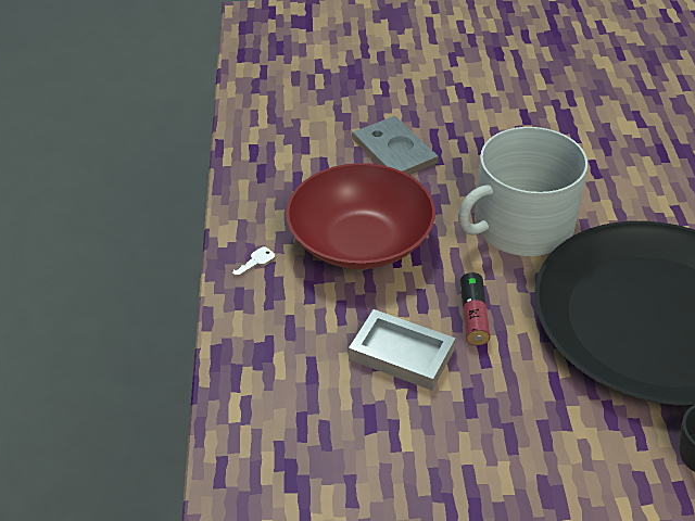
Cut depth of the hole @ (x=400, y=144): 0.5 cm
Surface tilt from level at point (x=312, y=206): 46°
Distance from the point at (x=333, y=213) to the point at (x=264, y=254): 8.7 cm
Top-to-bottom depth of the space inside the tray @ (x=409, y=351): 0.8 cm
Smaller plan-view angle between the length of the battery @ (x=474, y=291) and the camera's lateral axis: 90°
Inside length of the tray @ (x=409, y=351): 6.2 cm
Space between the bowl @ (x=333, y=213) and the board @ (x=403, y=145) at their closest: 3.3 cm
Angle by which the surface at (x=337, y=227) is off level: 0°
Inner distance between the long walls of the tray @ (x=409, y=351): 3.4 cm
